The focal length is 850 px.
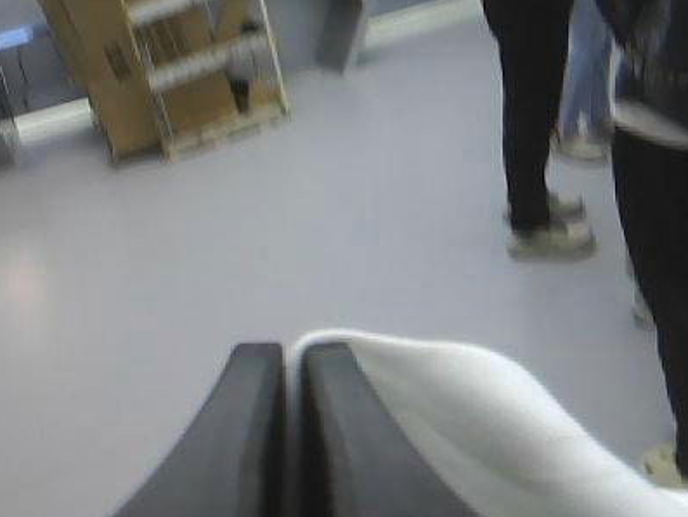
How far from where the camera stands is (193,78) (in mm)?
3795

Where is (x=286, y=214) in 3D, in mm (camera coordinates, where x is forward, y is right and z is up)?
(3369, -225, 174)

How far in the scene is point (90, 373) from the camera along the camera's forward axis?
8.553 feet

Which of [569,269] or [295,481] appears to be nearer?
[295,481]

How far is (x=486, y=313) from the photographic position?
2584 mm

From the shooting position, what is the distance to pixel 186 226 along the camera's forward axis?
3.42 meters

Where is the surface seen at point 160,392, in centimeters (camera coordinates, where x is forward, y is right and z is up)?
(246.6, -52.4, -38.2)

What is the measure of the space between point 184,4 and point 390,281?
1.63m

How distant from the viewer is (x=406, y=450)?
0.294 ft

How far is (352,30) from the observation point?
14.132ft

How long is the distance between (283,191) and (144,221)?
59.2 cm

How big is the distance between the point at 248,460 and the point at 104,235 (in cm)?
352.3

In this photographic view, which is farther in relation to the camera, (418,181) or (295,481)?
(418,181)

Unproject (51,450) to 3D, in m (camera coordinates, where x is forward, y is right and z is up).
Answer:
(2.321, -0.785, -0.511)

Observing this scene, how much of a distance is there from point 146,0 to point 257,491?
3706 mm

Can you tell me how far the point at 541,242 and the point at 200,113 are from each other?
176.3 centimetres

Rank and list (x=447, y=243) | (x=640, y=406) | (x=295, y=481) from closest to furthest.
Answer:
(x=295, y=481)
(x=640, y=406)
(x=447, y=243)

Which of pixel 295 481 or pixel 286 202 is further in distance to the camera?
pixel 286 202

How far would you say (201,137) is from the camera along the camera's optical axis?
3931 millimetres

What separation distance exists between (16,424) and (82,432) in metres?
0.23

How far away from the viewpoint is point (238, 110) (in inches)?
158.60

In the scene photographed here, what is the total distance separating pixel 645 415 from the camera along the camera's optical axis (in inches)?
83.44

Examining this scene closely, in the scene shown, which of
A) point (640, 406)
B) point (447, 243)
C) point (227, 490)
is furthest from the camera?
point (447, 243)
